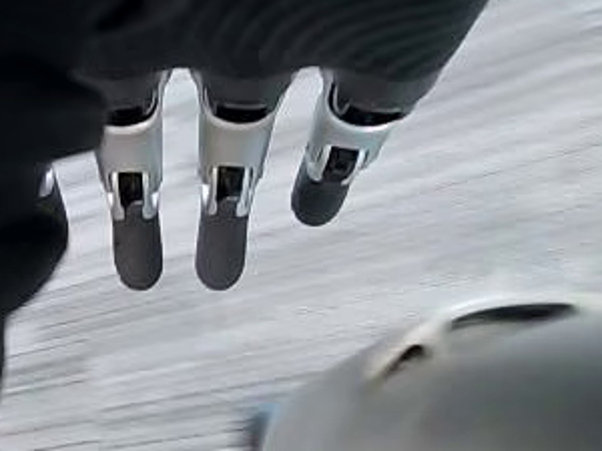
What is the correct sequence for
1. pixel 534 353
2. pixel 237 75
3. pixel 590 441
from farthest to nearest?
pixel 534 353, pixel 590 441, pixel 237 75

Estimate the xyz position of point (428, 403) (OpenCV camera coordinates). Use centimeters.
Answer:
(3.4, 4.8, 16.8)

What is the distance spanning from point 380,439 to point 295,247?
40.9 cm

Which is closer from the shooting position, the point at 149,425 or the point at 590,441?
the point at 590,441

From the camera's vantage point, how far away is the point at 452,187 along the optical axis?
55.3 centimetres

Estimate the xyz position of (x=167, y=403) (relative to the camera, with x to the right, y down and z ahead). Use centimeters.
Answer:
(-12.9, 17.4, 56.8)

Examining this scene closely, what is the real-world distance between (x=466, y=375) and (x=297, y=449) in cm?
7.4

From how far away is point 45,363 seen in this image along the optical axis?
61.7 cm

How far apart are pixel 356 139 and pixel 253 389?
1.493ft

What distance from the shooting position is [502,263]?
52.5 centimetres

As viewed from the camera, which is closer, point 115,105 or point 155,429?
point 115,105

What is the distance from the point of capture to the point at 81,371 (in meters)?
0.603

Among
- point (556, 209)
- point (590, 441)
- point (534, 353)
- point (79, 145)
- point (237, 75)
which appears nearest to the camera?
point (79, 145)

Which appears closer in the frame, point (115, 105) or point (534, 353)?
point (115, 105)

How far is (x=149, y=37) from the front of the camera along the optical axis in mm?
64

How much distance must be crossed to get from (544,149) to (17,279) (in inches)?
21.30

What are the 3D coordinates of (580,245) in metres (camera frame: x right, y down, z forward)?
(0.209, 0.018, 0.516)

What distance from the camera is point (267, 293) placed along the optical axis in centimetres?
57.0

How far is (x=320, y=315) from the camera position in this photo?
551 mm

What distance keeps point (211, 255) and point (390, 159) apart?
418mm

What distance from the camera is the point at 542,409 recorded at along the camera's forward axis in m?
0.149

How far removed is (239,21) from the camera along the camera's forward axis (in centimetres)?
6.7

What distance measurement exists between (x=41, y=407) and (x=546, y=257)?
504mm
